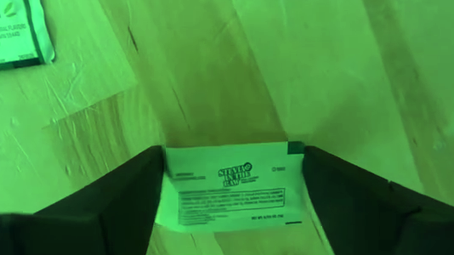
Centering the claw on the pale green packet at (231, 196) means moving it 0.3 centimetres left and 0.1 centimetres down.
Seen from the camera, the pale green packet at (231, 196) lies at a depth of 8.8 centimetres.
